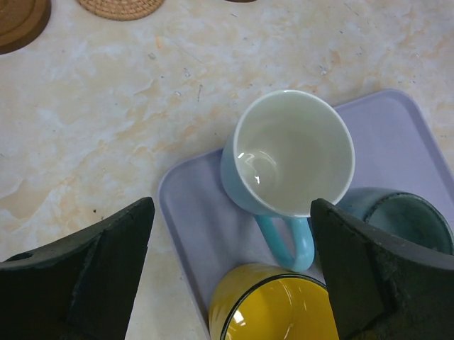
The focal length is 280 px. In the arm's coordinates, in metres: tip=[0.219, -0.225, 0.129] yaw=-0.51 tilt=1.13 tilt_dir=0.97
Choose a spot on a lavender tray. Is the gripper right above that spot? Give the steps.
Lavender tray: pixel (192, 212)
Where the gripper would land: (212, 221)
Error right in the picture: about -0.018 m
Error up in the picture: about 0.007 m
Picture right, in the arm's axes = (cos(yaw), sin(yaw)) = (cos(-0.51), sin(-0.51)) = (0.873, -0.488)
Picture up, in the arm's axes = (-sin(yaw), cos(yaw)) = (0.488, 0.873)
Move = error right * picture right + error up * picture up = -0.018 * (0.873, -0.488) + 0.007 * (0.488, 0.873) = (-0.012, 0.015) m
Goal = tip + move = (0.219, -0.225) + (-0.012, 0.015) = (0.207, -0.210) m
Distance to move = sqrt((-0.012)^2 + 0.015^2) = 0.019 m
Lined up (within 0.02 m)? 0.019 < 0.02, so yes
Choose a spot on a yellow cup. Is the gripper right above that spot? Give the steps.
Yellow cup: pixel (277, 304)
Where the gripper would land: (212, 221)
Error right in the picture: about 0.058 m
Error up in the picture: about -0.072 m
Picture right, in the arm's axes = (cos(yaw), sin(yaw)) = (cos(-0.51), sin(-0.51)) = (0.873, -0.488)
Picture up, in the arm's axes = (-sin(yaw), cos(yaw)) = (0.488, 0.873)
Move = error right * picture right + error up * picture up = 0.058 * (0.873, -0.488) + (-0.072) * (0.488, 0.873) = (0.015, -0.091) m
Goal = tip + move = (0.219, -0.225) + (0.015, -0.091) = (0.234, -0.316) m
Distance to move = sqrt(0.015^2 + (-0.091)^2) = 0.092 m
Lined up (within 0.02 m)? 0.092 >= 0.02, so no
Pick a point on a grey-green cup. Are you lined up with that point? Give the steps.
Grey-green cup: pixel (404, 220)
Where the gripper would land: (212, 221)
Error right in the picture: about 0.160 m
Error up in the picture: about -0.001 m
Picture right, in the arm's axes = (cos(yaw), sin(yaw)) = (cos(-0.51), sin(-0.51)) = (0.873, -0.488)
Picture up, in the arm's axes = (-sin(yaw), cos(yaw)) = (0.488, 0.873)
Move = error right * picture right + error up * picture up = 0.160 * (0.873, -0.488) + (-0.001) * (0.488, 0.873) = (0.139, -0.079) m
Goal = tip + move = (0.219, -0.225) + (0.139, -0.079) = (0.358, -0.304) m
Distance to move = sqrt(0.139^2 + (-0.079)^2) = 0.160 m
Lined up (within 0.02 m)? 0.160 >= 0.02, so no
